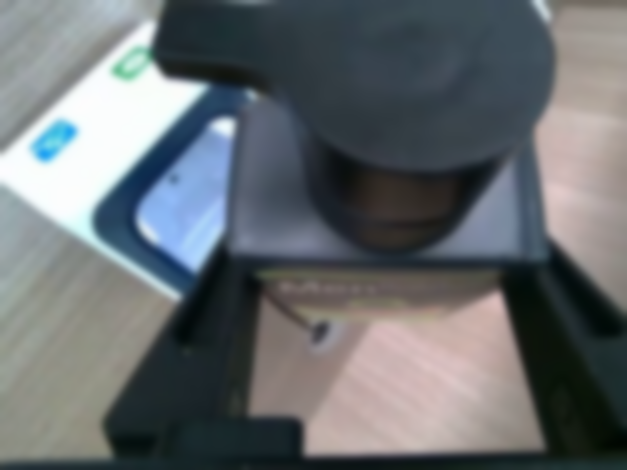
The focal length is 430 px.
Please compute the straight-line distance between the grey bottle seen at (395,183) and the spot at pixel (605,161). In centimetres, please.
51.7cm

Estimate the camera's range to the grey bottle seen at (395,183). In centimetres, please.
5.7cm

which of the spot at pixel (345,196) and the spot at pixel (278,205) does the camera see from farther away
the spot at pixel (278,205)

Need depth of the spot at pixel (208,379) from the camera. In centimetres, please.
7.7cm

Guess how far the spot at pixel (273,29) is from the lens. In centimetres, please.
6.2cm

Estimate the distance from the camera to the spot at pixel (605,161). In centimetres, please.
45.7cm

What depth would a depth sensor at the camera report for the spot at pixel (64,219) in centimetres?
16.3cm

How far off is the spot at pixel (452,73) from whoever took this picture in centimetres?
5.7cm

